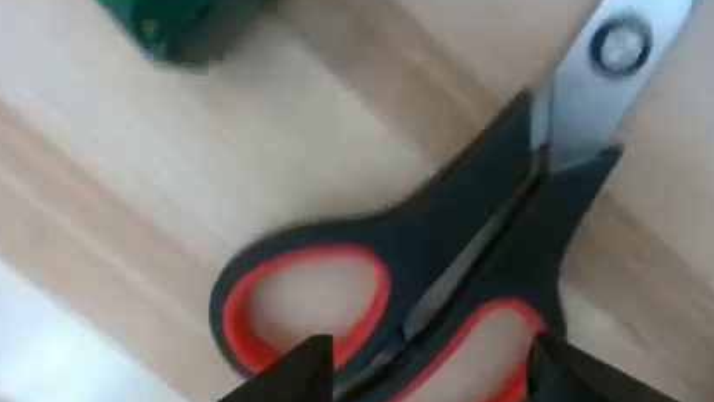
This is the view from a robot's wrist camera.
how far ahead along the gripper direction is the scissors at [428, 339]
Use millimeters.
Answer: ~23 mm
